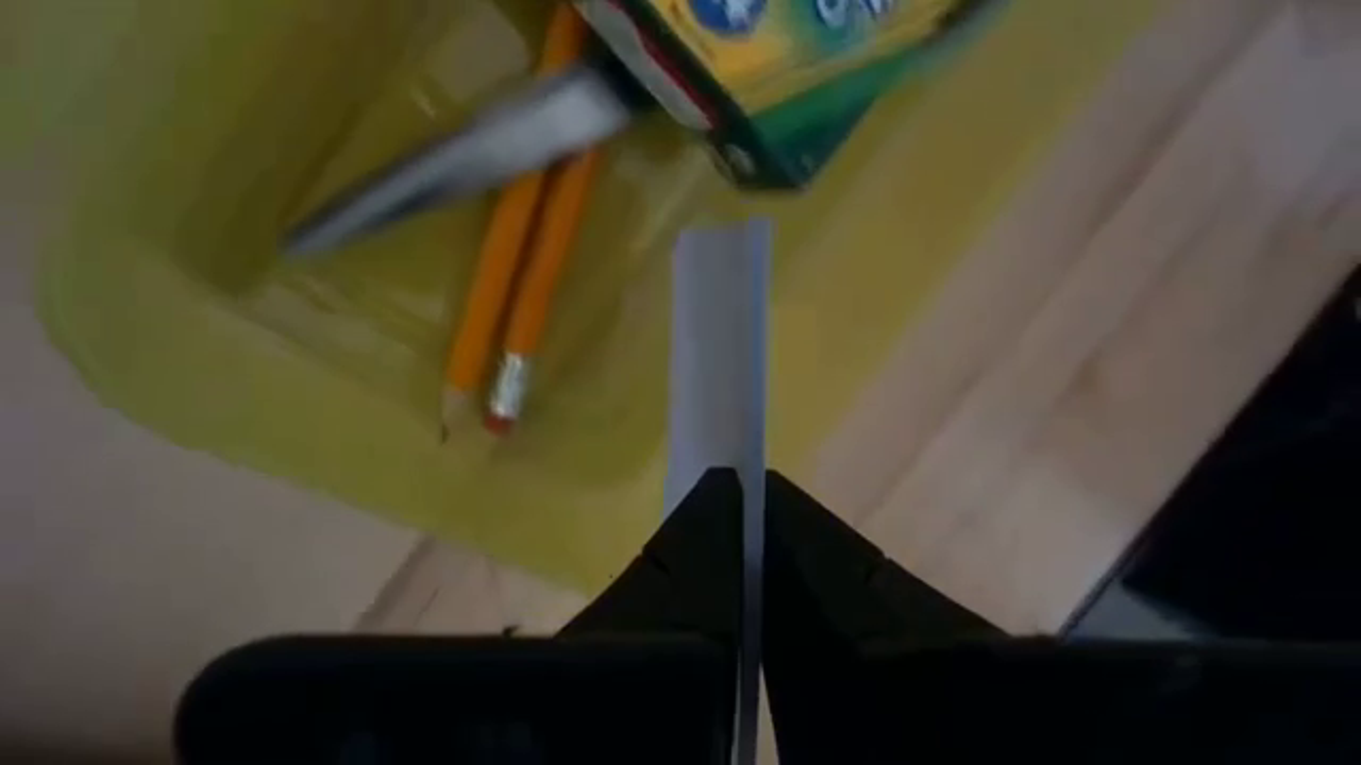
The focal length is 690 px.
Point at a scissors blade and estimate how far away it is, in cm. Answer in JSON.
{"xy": [575, 109], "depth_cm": 13.8}
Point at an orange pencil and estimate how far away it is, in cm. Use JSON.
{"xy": [568, 181], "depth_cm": 14.7}
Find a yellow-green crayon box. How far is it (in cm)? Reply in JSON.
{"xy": [768, 73], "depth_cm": 12.3}
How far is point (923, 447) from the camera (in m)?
0.248
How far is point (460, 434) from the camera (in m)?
0.160
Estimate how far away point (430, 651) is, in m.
0.036
